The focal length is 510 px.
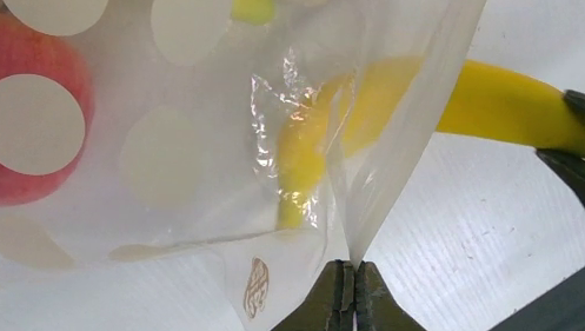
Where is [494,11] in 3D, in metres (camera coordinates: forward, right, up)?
(0.286, 0.116, 0.088)

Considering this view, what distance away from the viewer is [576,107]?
21.7 centimetres

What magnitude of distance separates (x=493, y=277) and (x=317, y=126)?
17.6 centimetres

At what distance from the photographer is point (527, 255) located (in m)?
0.345

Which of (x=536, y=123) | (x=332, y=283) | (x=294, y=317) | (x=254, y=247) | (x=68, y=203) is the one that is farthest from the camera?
(x=254, y=247)

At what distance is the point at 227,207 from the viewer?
29.5cm

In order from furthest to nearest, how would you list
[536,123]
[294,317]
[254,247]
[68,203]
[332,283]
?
1. [254,247]
2. [68,203]
3. [536,123]
4. [332,283]
5. [294,317]

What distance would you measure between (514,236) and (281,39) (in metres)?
0.205

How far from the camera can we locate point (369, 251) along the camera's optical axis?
320mm

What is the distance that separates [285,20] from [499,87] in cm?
11.5

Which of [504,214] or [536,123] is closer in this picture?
[536,123]

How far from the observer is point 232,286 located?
31.5 centimetres

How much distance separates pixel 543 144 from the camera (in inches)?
8.81

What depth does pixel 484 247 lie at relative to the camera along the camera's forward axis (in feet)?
1.101

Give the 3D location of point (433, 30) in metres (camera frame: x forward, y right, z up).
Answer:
(0.280, 0.078, 0.074)

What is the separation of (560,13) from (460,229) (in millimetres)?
145

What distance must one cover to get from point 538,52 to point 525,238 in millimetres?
128

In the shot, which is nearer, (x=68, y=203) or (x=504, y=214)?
(x=68, y=203)

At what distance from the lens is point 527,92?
0.218 meters

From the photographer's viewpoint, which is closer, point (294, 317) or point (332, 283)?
point (294, 317)

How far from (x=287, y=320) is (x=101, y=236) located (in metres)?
0.210

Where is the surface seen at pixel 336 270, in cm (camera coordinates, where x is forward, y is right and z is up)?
(13.1, 1.2, -2.7)

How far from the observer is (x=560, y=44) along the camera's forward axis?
0.984 ft
